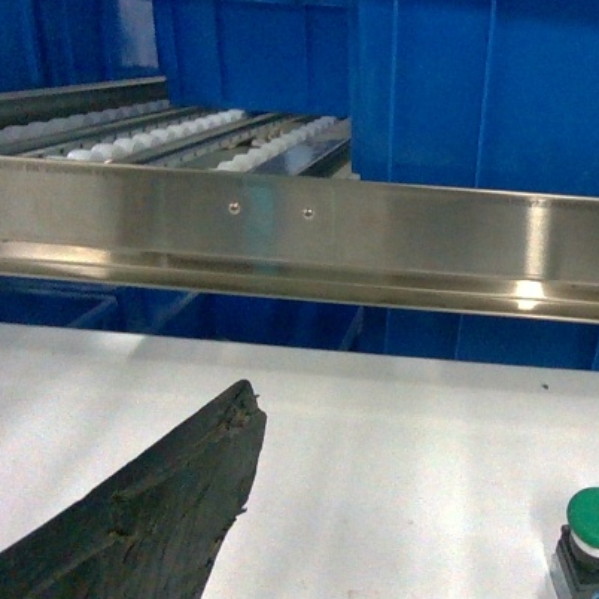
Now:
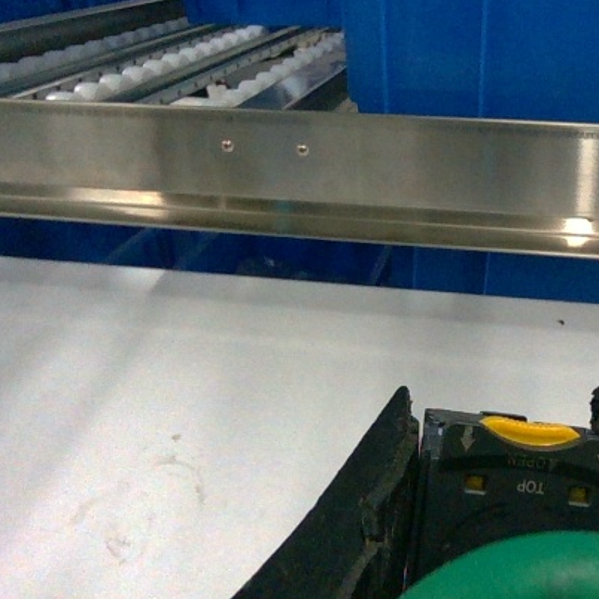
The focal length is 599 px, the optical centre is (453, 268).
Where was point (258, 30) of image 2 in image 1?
[239, 114]
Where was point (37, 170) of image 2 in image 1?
[33, 228]
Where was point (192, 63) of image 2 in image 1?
[180, 138]
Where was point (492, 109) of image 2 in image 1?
[487, 183]
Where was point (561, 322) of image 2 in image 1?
[544, 387]
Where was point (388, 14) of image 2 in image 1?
[397, 95]
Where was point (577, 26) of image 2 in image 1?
[565, 112]
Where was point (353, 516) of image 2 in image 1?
on the gripper
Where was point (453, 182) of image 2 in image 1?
[450, 248]
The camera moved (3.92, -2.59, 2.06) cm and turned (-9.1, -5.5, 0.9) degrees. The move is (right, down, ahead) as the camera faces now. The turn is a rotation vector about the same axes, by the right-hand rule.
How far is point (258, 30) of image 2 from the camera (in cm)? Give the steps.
Same point in image 1: (239, 114)
Lens distortion: small
With the camera's turn undone = (239, 114) rotated by (9.1, 5.5, -0.9) degrees = (289, 17)
Parallax in x = 289 - 258 = 31 px
Pixels from centre = 289 - 453 = -164 px
Depth = (focal length * move right - pixels from centre * move ahead) / parallax = (599 * 3.92 - (-164) * 2.06) / 31 = (2348.08 - (-337.84)) / 31 = 2685.92 / 31 = 86.6 cm
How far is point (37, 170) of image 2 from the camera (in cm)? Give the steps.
Same point in image 1: (33, 228)
Lens distortion: small
With the camera's turn undone = (33, 228) rotated by (9.1, 5.5, -0.9) degrees = (104, 142)
Parallax in x = 104 - 37 = 67 px
Pixels from centre = 104 - 453 = -349 px
Depth = (focal length * move right - pixels from centre * move ahead) / parallax = (599 * 3.92 - (-349) * 2.06) / 67 = (2348.08 - (-718.94)) / 67 = 3067.02 / 67 = 45.8 cm
